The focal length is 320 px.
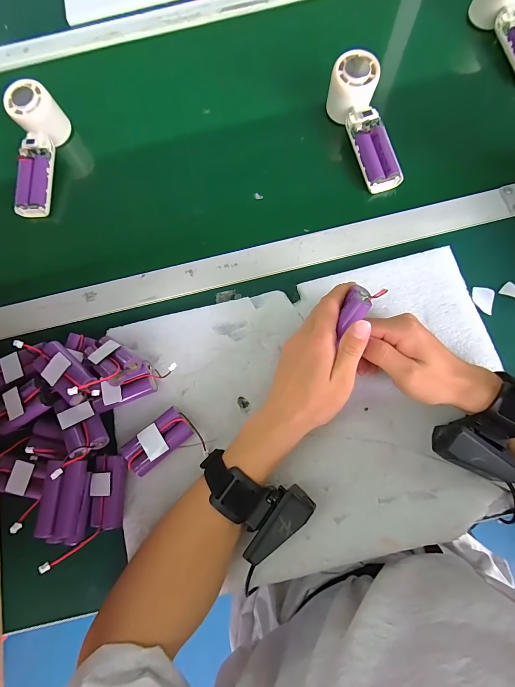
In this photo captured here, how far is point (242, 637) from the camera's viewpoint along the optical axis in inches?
16.11

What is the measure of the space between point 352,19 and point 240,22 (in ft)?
0.619

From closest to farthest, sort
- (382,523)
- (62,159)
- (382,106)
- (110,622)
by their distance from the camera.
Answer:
(110,622)
(382,523)
(62,159)
(382,106)

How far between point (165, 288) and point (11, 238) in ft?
3.482

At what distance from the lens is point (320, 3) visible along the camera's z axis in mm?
512

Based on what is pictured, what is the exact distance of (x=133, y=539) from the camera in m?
0.314

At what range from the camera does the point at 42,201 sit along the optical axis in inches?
16.24

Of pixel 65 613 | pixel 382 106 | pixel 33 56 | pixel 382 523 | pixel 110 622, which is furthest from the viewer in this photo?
pixel 382 106

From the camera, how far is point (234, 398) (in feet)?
1.120

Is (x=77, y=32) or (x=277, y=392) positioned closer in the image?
(x=277, y=392)

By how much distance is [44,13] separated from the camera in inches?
25.85

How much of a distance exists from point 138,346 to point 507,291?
413mm

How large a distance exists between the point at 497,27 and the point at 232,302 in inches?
20.85

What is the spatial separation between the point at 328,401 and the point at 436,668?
17.3 cm

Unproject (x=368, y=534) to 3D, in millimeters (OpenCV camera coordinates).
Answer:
(103, 178, 297)

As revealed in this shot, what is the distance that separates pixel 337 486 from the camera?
0.311m

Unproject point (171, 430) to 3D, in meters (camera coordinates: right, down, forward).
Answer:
(-0.085, 0.087, 0.319)

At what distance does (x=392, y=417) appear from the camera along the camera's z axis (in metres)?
0.325

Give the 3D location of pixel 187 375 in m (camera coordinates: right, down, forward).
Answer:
(-0.076, 0.034, 0.347)

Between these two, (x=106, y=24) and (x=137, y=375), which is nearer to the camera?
(x=137, y=375)

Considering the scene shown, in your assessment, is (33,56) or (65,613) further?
(33,56)

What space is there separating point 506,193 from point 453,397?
0.286 m

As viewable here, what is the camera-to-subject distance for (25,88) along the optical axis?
16.09 inches
